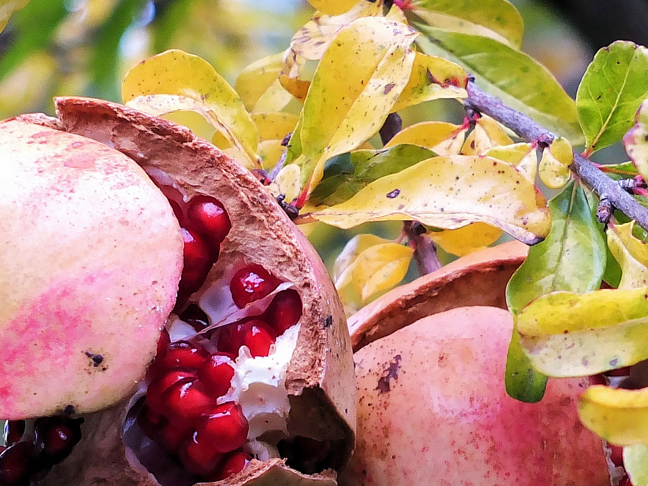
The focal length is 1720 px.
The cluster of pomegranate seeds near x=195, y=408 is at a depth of 0.352 metres.
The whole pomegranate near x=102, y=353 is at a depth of 0.337 metres.
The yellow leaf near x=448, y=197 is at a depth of 0.368 metres.
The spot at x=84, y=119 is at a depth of 0.369 metres.
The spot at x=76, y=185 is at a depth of 0.345 metres.
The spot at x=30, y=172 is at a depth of 0.344 metres.
